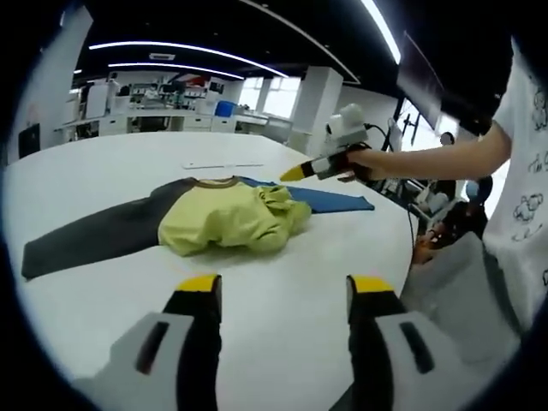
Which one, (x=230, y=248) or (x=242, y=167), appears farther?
(x=242, y=167)

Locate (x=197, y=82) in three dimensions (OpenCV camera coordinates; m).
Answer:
(-3.018, -4.223, 4.877)

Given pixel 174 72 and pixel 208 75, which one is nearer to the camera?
pixel 174 72

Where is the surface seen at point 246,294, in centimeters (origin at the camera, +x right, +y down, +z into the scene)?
(-4.4, 11.3, 19.7)

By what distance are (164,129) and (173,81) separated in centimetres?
354.9

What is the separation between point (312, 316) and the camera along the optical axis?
18.8 centimetres

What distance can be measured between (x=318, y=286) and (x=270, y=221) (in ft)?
0.396

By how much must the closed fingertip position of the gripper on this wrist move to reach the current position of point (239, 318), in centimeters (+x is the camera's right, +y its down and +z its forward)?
(-4.5, 7.8, 4.0)

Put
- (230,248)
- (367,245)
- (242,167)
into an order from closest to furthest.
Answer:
(230,248)
(367,245)
(242,167)

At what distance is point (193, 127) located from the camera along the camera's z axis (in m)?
2.037

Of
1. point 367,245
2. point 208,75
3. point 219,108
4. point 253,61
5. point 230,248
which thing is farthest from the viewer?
point 208,75

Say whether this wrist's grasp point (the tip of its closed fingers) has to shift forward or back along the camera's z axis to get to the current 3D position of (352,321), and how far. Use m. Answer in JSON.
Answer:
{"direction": "back", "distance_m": 0.048}

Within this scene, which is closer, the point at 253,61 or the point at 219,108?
the point at 219,108

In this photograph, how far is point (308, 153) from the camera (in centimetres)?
463.0

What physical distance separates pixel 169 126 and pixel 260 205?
10.330 feet

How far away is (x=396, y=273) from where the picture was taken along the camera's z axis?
29.1 cm

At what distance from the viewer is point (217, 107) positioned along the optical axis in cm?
234.6

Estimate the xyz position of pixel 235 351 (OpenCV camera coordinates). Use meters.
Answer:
(-0.046, 0.148, 0.127)

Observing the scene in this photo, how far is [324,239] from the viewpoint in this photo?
34.6 cm

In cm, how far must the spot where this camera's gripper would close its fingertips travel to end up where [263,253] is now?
15.0

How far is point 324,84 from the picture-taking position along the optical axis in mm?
3828

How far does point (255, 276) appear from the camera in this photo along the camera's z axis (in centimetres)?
22.5

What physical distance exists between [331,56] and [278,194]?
4288 millimetres

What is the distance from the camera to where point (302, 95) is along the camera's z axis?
433.4 cm

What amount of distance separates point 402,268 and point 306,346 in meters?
0.286

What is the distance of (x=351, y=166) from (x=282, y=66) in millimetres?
6039

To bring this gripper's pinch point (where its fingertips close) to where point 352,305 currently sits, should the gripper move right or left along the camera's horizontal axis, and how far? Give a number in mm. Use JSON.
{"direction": "right", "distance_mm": 42}
